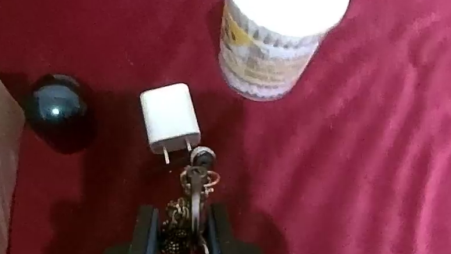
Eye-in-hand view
If the image is rotated 180 degrees, which side of the white charger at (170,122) does the dark glossy ball end up on: right or left?
Right.

Does nudging the white charger on its left side, as the camera sees it, move it farther or closer, relative to the dark glossy ball?
Farther.

